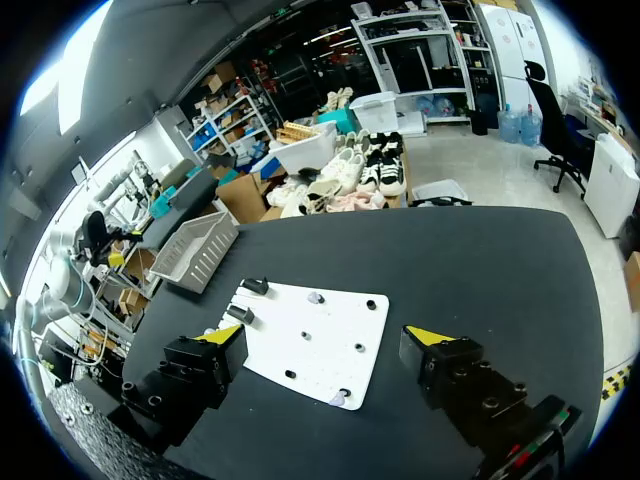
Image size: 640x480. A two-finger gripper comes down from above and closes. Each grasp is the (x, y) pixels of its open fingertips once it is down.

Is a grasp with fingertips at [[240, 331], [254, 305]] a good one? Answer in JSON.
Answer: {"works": true}

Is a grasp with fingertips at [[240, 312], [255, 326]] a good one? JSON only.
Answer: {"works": false, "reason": "finger_hits_object"}

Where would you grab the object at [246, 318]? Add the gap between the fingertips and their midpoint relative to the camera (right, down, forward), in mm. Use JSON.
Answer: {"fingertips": [[237, 332], [251, 302]], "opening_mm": 61, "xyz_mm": [-140, 117, 341]}

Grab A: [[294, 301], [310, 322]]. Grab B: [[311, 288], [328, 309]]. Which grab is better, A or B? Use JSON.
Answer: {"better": "B", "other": "misses"}

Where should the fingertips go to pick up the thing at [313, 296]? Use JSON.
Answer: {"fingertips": [[317, 316], [320, 284]]}

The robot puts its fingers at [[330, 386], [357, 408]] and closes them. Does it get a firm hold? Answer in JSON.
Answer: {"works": true}

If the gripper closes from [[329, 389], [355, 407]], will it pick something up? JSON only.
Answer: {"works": true}

